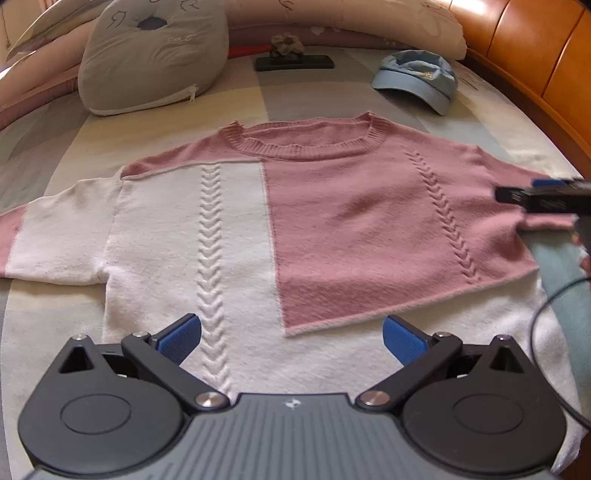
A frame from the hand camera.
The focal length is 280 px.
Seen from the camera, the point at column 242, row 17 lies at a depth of 0.481 m.
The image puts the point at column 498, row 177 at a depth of 0.310 m.
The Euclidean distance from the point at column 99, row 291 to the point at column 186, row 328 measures 0.155 m.
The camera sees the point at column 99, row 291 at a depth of 0.208 m.
